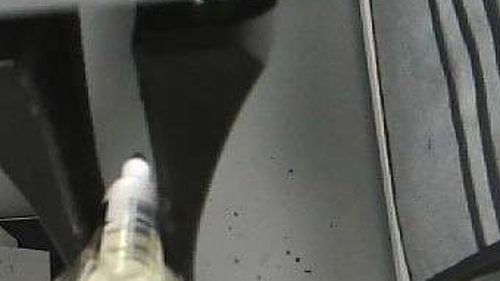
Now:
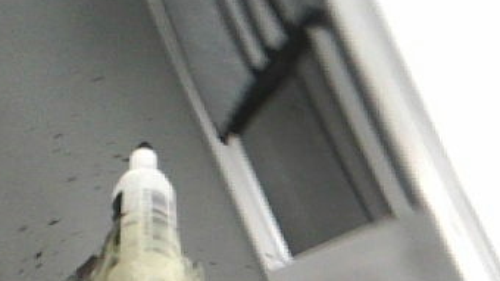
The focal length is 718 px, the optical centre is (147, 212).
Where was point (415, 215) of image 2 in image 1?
out of view
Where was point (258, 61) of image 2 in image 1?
[488, 235]
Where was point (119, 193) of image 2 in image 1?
moved
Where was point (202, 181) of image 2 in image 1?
out of view
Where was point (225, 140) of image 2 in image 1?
out of view
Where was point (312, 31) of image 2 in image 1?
out of view
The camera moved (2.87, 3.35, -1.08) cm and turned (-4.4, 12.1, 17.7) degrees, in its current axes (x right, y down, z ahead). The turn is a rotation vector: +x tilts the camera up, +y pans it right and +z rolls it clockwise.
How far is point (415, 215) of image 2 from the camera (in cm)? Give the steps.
Same point in image 1: out of view, so can't triangulate
Estimated depth ≈ 41.7 cm
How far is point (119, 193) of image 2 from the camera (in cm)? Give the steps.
Same point in image 1: it moved, so can't triangulate
Estimated depth ≈ 16.1 cm
